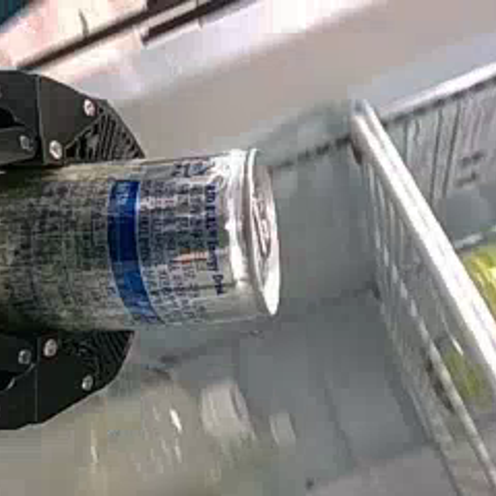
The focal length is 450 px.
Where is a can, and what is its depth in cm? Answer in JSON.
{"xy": [114, 244], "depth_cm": 12.2}
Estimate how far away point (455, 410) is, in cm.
33.5
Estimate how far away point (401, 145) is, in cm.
33.7
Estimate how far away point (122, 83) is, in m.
0.253
